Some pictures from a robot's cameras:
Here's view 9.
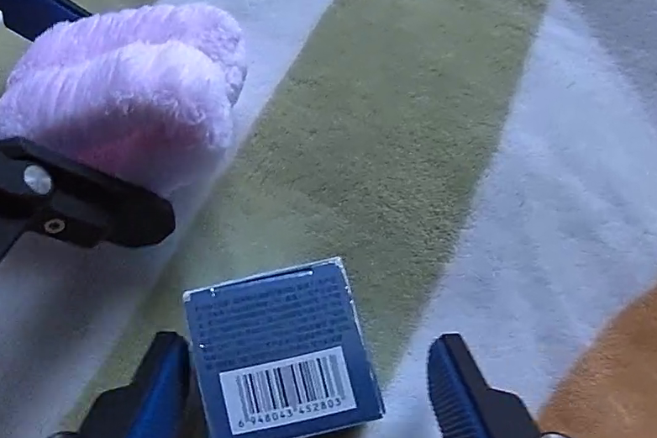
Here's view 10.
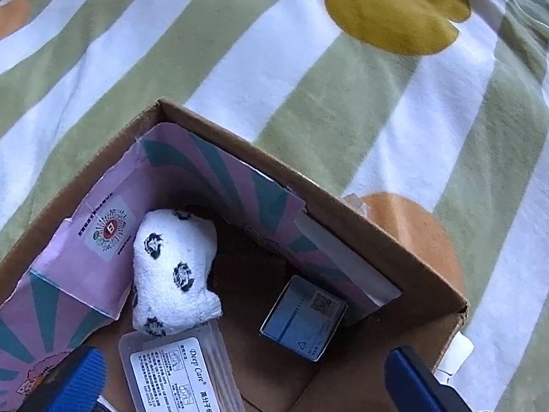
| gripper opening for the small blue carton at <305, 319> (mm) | 35 |
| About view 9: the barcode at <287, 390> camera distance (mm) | 103 |
